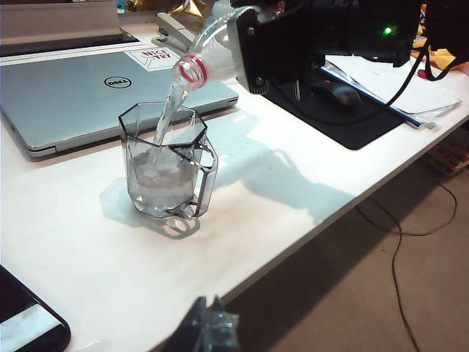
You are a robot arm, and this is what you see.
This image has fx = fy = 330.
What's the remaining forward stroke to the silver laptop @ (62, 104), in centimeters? 37.8cm along the approach axis.
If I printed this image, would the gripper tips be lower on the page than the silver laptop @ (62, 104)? Yes.
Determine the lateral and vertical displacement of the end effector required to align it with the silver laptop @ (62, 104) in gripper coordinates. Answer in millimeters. Shift 236mm left and 55mm down.
